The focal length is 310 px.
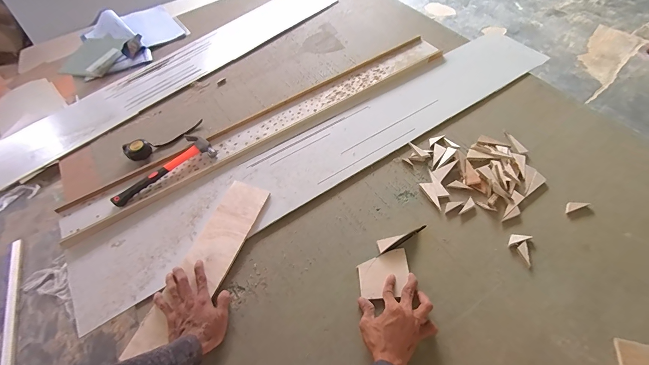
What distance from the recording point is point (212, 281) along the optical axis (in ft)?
2.060

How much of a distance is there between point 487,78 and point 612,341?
693 mm

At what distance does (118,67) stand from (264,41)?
1.712ft

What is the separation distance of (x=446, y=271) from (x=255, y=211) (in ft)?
1.419

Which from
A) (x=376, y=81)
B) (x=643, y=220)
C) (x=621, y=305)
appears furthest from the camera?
(x=376, y=81)

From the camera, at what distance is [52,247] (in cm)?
156.3

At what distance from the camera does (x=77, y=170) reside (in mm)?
865

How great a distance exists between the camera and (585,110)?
32.86 inches

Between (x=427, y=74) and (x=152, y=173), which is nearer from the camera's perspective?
(x=152, y=173)

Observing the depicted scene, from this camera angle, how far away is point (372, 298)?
595 millimetres

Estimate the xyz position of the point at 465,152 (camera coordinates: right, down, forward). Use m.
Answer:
(0.355, -0.076, 0.774)

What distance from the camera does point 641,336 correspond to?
20.86 inches

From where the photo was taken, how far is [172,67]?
41.98 inches

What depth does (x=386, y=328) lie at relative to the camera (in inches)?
20.18

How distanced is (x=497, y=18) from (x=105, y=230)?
9.190ft

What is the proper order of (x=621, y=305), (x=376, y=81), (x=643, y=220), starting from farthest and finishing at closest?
(x=376, y=81), (x=643, y=220), (x=621, y=305)

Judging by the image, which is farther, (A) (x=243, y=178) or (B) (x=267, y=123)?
(B) (x=267, y=123)

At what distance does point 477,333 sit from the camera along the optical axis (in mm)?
557

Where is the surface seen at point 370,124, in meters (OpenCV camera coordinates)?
(0.128, -0.161, 0.846)

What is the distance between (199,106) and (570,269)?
3.373ft

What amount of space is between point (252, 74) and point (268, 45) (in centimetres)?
15.9

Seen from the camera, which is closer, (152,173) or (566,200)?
(566,200)

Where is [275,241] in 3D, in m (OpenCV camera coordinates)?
(-0.109, 0.132, 0.688)
